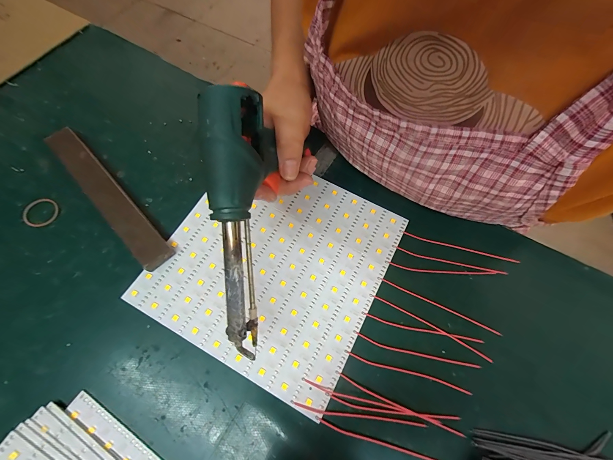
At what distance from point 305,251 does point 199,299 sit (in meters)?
0.114

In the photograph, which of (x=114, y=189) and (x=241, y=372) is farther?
(x=114, y=189)

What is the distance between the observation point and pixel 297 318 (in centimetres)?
26.4

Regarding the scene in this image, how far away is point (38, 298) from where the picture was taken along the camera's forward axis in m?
0.259

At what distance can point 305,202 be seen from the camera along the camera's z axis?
1.012 ft

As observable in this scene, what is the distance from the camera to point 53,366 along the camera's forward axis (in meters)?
0.237

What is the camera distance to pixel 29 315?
0.253m

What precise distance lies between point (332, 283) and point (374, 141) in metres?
0.141

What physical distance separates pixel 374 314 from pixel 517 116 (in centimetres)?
19.5

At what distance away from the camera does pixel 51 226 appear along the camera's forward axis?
0.288 m

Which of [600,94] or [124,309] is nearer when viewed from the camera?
[600,94]

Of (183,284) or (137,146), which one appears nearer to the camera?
(183,284)

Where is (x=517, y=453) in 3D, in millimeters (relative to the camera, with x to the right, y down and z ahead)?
(175, 186, 228)

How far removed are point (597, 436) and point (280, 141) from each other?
0.371 metres

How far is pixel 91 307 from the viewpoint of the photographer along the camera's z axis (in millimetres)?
261

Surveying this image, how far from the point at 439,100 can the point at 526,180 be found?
0.084 m

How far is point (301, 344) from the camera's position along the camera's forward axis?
25.5cm

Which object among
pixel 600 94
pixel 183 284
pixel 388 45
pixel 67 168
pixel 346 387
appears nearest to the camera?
pixel 600 94

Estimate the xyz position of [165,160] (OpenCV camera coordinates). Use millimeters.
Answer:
(-167, -83, 327)

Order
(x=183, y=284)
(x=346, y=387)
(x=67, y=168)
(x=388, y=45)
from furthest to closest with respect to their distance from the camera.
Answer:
(x=67, y=168)
(x=183, y=284)
(x=346, y=387)
(x=388, y=45)

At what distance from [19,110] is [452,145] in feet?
1.579

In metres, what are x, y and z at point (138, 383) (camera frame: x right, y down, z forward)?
(-0.145, 0.132, 0.237)

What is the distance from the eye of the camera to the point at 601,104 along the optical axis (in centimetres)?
14.6
